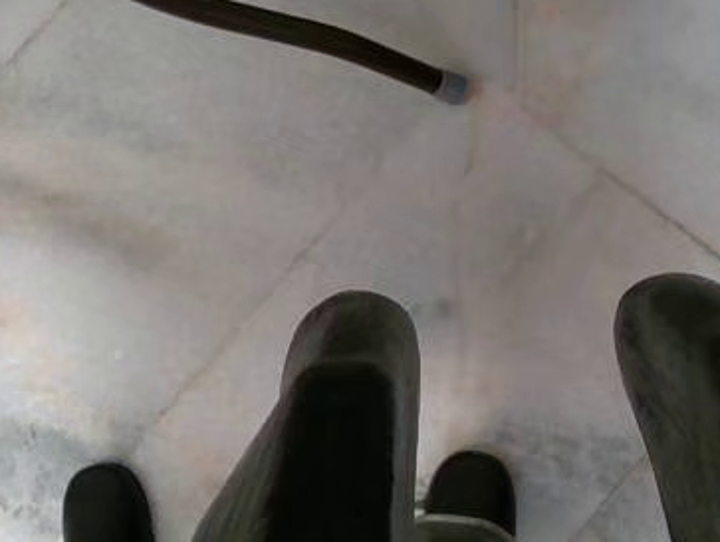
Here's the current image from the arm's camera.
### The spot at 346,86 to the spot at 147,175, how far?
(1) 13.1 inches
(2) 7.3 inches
2

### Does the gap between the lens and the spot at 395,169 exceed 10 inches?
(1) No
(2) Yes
2

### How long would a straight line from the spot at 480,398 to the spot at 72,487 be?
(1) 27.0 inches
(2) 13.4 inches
2

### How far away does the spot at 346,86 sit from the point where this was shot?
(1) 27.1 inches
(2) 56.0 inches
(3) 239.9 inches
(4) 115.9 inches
1

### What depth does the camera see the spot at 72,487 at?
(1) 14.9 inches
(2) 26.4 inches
2

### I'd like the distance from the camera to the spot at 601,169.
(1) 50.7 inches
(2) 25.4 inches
2

